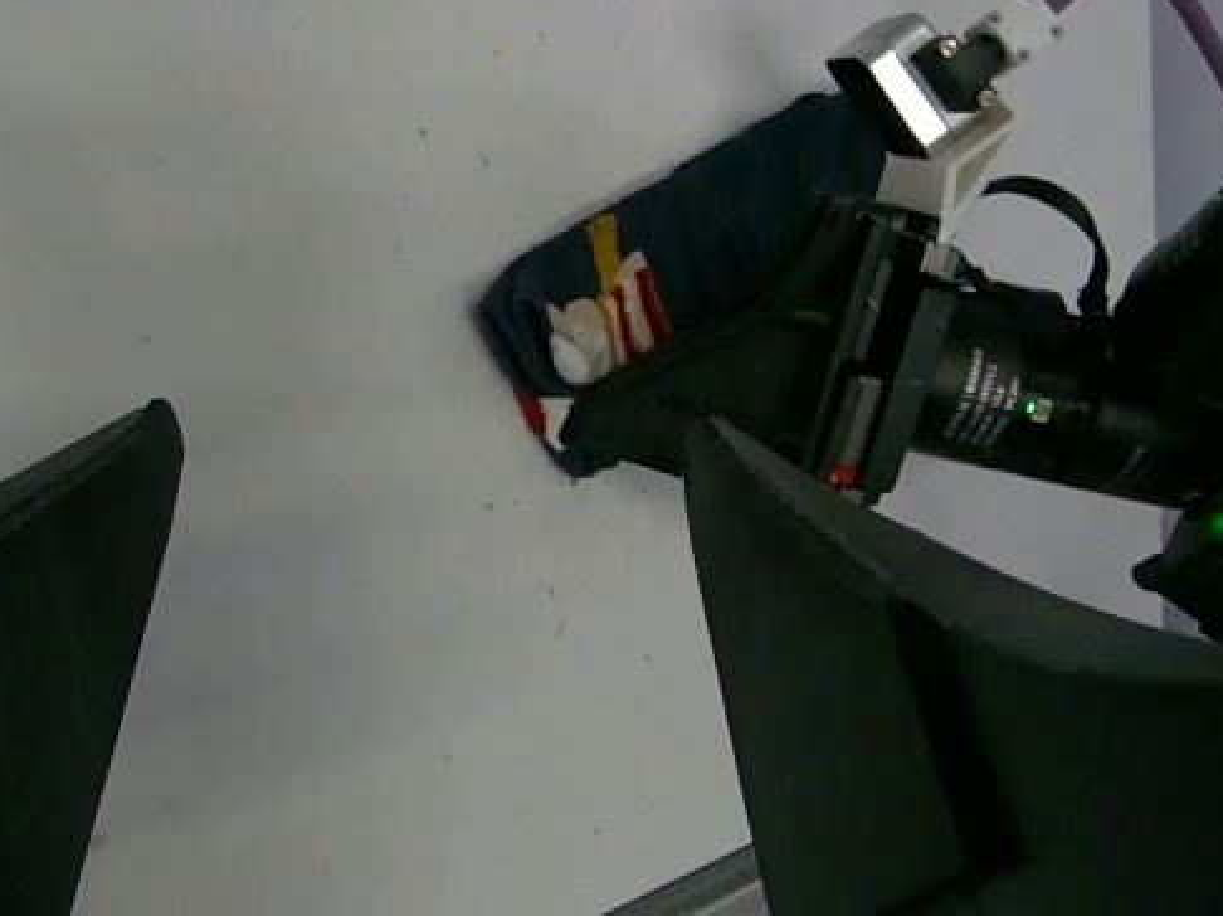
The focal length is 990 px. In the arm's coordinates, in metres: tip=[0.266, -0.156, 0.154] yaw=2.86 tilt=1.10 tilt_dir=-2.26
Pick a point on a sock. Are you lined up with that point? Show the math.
Sock: pixel (665, 260)
Going straight down, the gripper lands at: (126, 415)
Error right in the image ≈ 0.189 m
Error up in the image ≈ 0.057 m
Image right, in the arm's axes = (cos(yaw), sin(yaw)) = (cos(2.86), sin(2.86)) = (-0.961, 0.278)
Image up, in the arm's axes = (-sin(yaw), cos(yaw)) = (-0.278, -0.961)
Move = error right × image right + error up × image up = 0.189 × (-0.961, 0.278) + 0.057 × (-0.278, -0.961) = (-0.197, -0.002) m
New position = tip + move = (0.266, -0.156) + (-0.197, -0.002) = (0.069, -0.158) m
Distance to move = √((-0.197)² + (-0.002)²) = 0.197 m
Lined up (within 0.02 m)? 0.197 ≥ 0.02, so no
